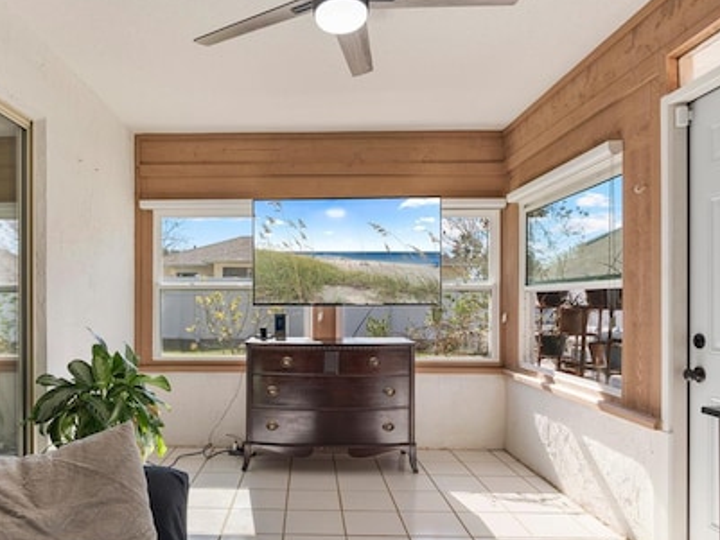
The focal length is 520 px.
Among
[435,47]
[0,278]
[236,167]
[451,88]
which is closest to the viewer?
[0,278]

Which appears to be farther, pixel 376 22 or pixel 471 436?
pixel 471 436

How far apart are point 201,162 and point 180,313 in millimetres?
1205

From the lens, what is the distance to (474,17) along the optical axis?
2574 millimetres

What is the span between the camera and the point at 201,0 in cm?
228

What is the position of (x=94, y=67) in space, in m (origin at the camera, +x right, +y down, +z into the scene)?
(-1.49, -1.13, 2.82)

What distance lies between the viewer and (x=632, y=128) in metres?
2.74

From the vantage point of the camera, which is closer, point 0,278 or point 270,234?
point 0,278

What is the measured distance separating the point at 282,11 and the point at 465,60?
1350 millimetres

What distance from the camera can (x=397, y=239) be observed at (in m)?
3.95

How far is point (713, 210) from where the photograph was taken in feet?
7.49

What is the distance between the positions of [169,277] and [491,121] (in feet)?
8.92

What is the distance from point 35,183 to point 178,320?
173 cm

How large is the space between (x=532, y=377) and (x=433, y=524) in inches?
55.6

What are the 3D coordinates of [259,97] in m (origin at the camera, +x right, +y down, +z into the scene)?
(-0.66, -1.10, 3.36)

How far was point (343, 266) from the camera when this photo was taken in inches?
153

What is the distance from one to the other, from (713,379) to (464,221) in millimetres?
2265

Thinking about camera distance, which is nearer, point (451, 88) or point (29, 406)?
point (29, 406)

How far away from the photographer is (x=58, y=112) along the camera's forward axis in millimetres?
2679

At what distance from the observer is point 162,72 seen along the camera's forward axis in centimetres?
294

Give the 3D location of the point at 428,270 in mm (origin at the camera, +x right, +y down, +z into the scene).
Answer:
(485, 12, 3945)

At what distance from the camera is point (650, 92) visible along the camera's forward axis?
8.51 ft

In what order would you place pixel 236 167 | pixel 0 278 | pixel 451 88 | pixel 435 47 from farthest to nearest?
pixel 236 167, pixel 451 88, pixel 435 47, pixel 0 278
